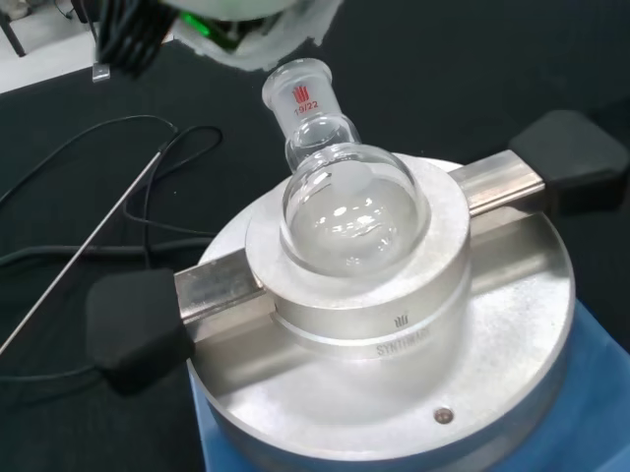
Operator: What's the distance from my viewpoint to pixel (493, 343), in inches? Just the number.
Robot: 7.8
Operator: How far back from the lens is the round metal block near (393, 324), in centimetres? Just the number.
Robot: 19.4
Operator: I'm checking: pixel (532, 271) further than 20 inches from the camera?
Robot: no
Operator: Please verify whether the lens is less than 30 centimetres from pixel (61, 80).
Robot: no
